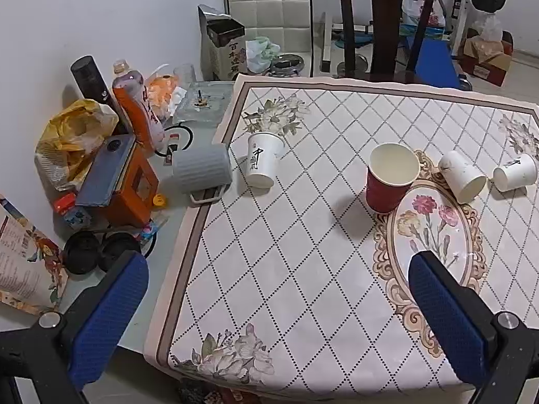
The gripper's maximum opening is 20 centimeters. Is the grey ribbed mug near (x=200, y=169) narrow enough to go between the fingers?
yes
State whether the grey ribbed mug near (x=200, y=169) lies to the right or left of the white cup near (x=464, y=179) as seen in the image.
left
